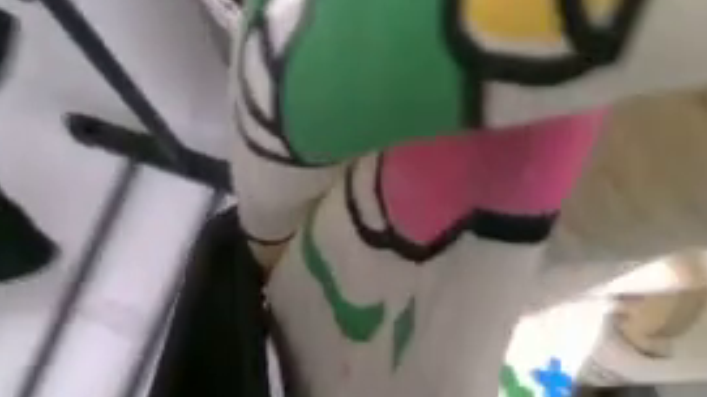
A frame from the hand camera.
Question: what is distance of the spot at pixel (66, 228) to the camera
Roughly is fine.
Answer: 121 centimeters

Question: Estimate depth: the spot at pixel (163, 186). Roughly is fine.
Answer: 121 centimeters

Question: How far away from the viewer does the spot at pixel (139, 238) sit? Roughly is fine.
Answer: 118 centimeters

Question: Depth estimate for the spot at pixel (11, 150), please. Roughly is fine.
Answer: 126 centimeters

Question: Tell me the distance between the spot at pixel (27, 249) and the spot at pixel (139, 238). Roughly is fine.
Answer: 40 centimeters

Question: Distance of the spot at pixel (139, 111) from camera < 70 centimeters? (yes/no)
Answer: no

